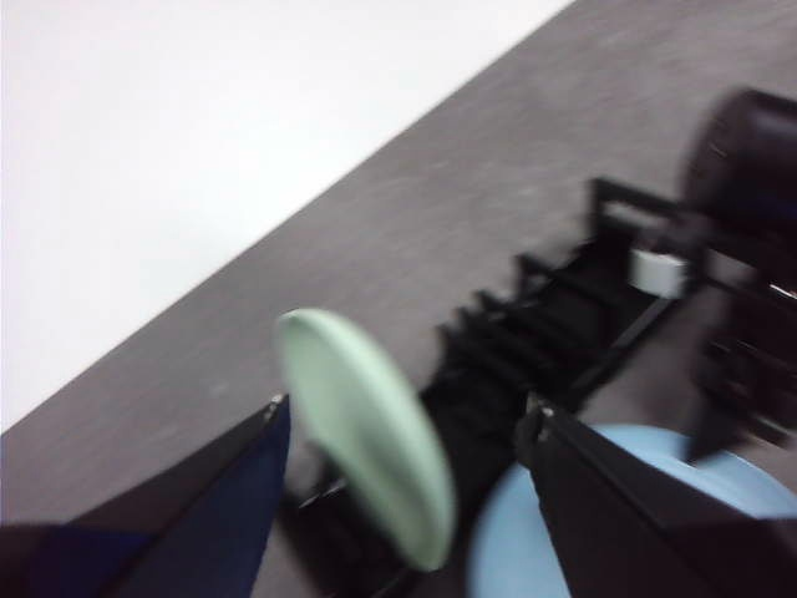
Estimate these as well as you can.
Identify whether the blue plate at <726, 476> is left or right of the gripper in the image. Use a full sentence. Relative to the end effector, the blue plate at <726, 476> falls on the right.
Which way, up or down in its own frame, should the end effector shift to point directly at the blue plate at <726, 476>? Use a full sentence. In the gripper frame, pointing straight at the blue plate at <726, 476> requires the gripper to move down.
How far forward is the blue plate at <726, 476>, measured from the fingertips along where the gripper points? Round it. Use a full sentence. Along the gripper's pointing direction, the blue plate at <726, 476> lies ahead of the fingertips by 16 centimeters.
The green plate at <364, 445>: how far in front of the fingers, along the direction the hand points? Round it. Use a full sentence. Looking down the gripper's axis, the fingertips are behind the green plate at <364, 445> by 28 centimeters.
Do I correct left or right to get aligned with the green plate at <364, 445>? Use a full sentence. In this image, the green plate at <364, 445> sits on the gripper's left.
